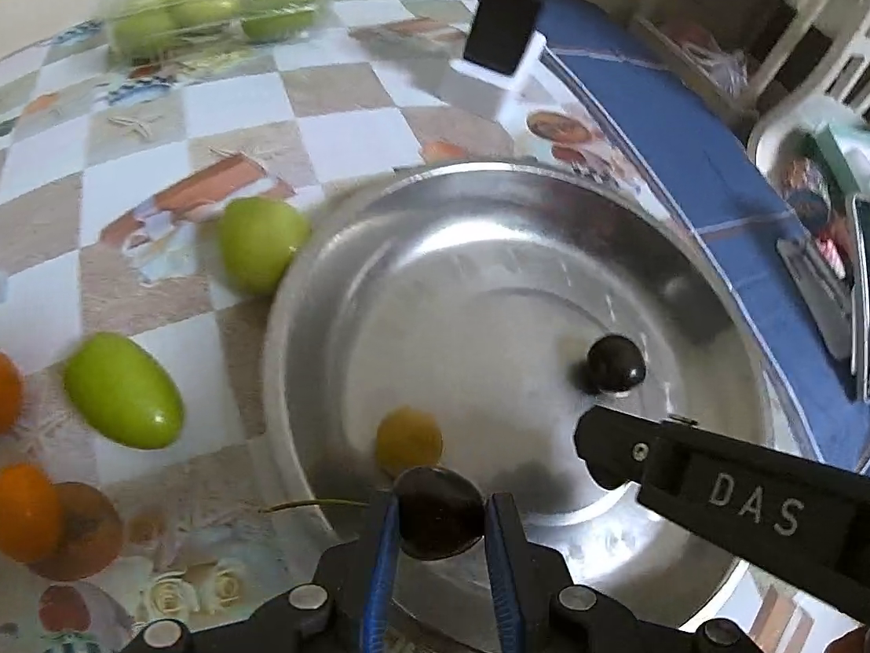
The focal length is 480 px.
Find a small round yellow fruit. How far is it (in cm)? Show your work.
Position in the image: (407, 441)
Edges: (375, 449), (439, 429)
Size in the image = sqrt((439 - 375)**2 + (449 - 429)**2) = 67 px
Actual size ~ 2.5 cm
Depth = focal length * actual size / size in the image = 480 * 2.5 / 67 = 17.9 cm
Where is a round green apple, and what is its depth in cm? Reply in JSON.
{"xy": [259, 231], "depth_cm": 17.5}
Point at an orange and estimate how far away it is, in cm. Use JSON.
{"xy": [27, 493], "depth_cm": 12.4}
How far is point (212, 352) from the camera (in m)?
0.187
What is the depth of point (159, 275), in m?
0.194
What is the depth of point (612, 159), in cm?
30.0
